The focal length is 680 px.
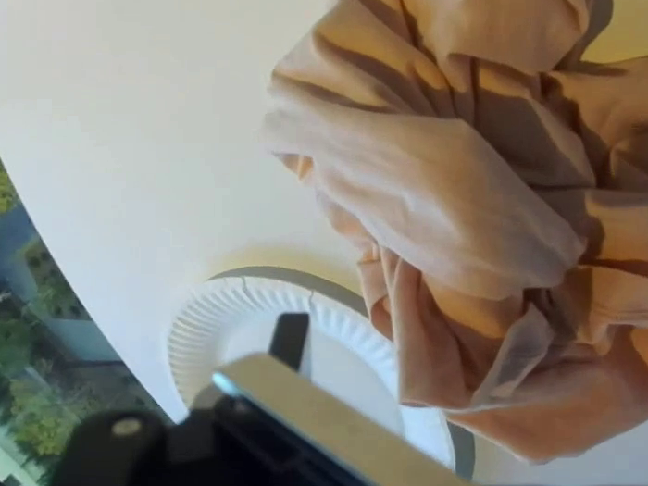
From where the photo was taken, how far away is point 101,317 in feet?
1.80

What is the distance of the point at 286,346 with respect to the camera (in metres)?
0.14

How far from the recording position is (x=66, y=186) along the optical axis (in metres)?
0.47

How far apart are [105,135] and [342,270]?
169 millimetres

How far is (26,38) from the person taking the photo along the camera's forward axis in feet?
1.35

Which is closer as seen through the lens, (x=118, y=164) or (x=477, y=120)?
(x=477, y=120)

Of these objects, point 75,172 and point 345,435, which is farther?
point 75,172

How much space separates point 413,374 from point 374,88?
103 mm

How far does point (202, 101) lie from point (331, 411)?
29.5 cm

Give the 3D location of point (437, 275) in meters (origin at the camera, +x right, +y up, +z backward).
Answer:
(0.041, -0.012, -0.241)

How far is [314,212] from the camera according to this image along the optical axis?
37.7 centimetres

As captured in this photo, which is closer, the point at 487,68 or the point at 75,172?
the point at 487,68

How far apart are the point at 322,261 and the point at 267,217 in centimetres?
4.1

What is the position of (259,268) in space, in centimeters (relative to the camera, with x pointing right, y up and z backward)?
(-3.9, -1.6, -42.2)

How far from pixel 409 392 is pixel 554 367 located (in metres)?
0.08

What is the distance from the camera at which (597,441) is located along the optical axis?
0.918ft

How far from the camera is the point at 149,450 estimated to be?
9.9cm

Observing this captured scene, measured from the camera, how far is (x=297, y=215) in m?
0.39

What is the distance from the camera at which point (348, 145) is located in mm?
246

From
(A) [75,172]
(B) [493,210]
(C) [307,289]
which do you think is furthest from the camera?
(A) [75,172]

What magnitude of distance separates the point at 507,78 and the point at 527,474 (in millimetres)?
265

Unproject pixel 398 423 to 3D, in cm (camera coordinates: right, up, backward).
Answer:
(4.8, -11.7, -43.6)

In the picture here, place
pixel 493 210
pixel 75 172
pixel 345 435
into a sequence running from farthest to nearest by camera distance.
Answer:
1. pixel 75 172
2. pixel 493 210
3. pixel 345 435
